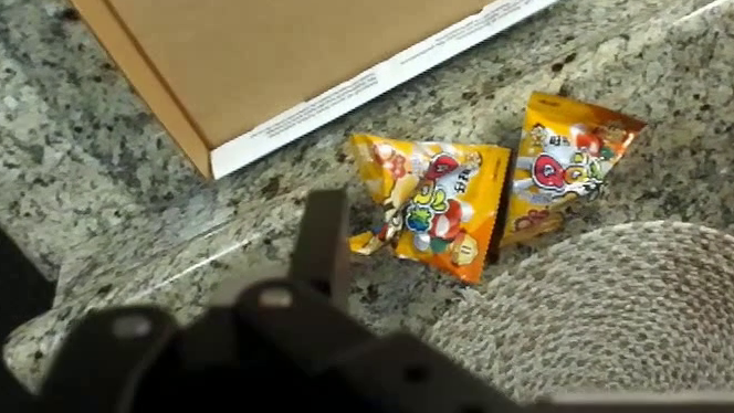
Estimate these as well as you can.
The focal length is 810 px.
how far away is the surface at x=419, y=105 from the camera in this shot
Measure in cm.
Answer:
57.8 centimetres
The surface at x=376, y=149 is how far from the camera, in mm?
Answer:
503 millimetres
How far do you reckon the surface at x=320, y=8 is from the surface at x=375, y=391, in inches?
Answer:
20.4 inches
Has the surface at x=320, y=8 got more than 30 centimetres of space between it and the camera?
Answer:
yes
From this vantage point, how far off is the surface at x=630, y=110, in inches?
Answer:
21.5 inches
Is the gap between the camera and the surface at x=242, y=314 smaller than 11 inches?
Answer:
yes
